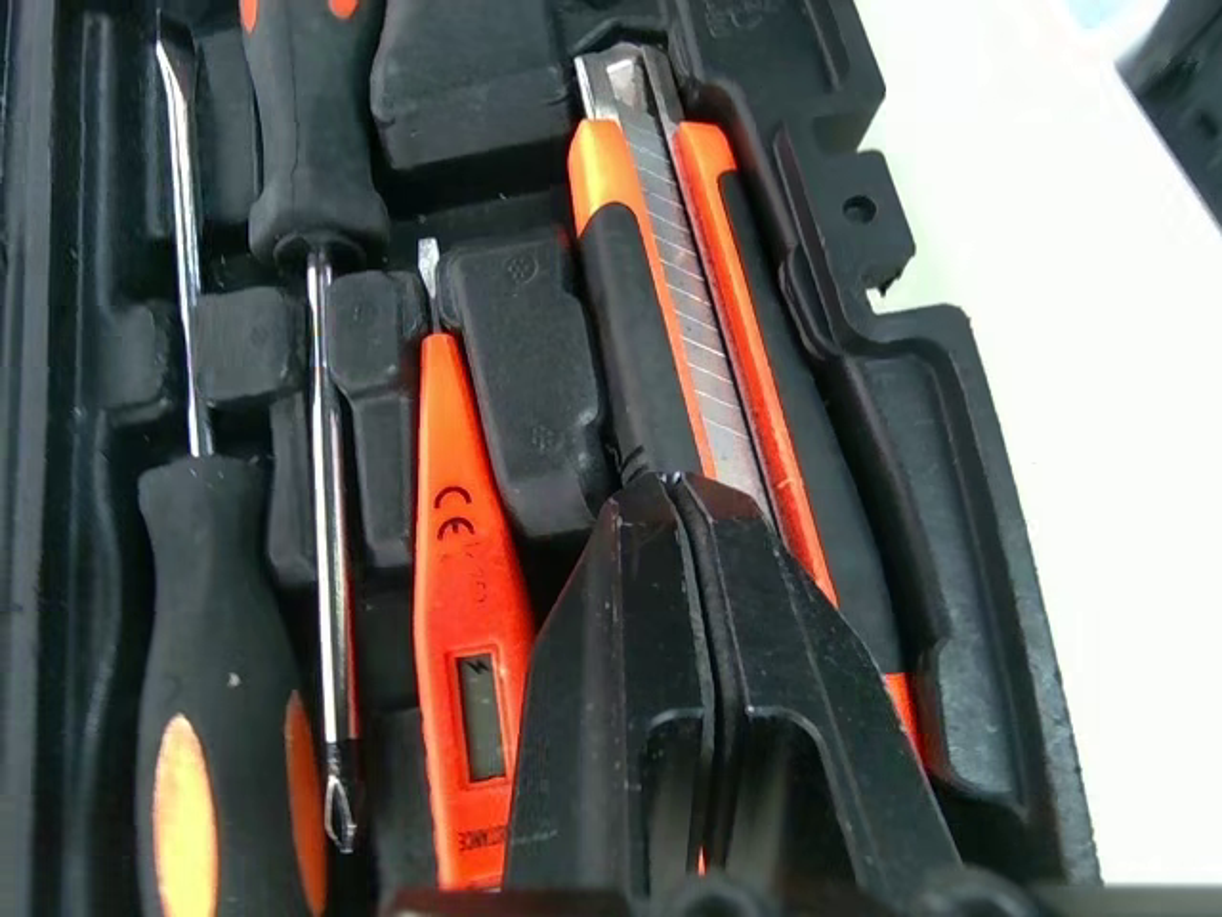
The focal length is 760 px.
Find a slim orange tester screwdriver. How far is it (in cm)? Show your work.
Location: (468, 650)
Edge pixels: (417, 563), (516, 563)
Apparent span = 516 − 417 = 99 px
Actual span ≈ 1.5 cm
Depth = focal length × actual span ÷ apparent span = 760 × 1.5 ÷ 99 = 11.5 cm
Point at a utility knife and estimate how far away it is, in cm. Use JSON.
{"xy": [669, 251], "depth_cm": 12.3}
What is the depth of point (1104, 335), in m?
0.133
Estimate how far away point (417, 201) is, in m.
0.140
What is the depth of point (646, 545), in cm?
7.7
